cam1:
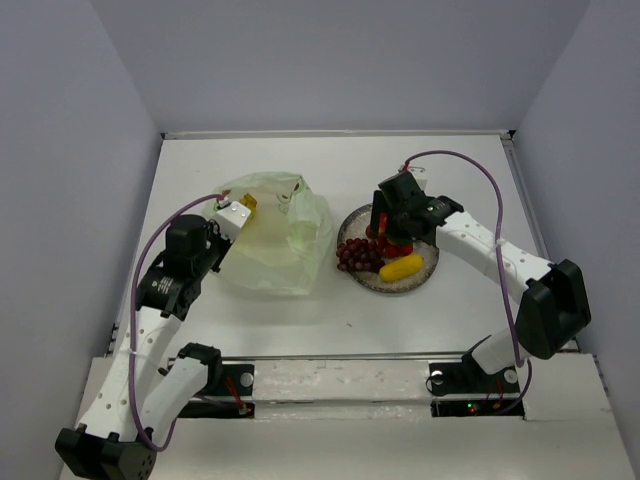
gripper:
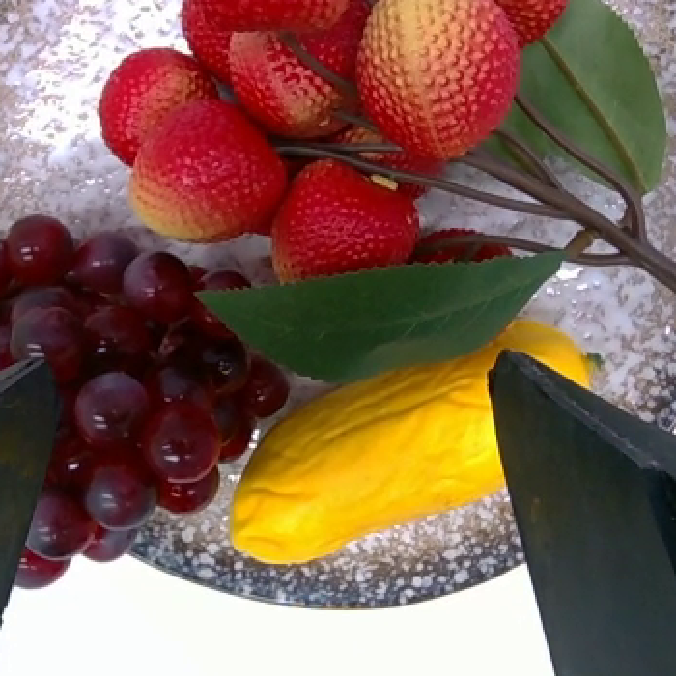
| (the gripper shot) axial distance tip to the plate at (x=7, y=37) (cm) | 13.6 |
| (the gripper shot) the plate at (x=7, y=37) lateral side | left |
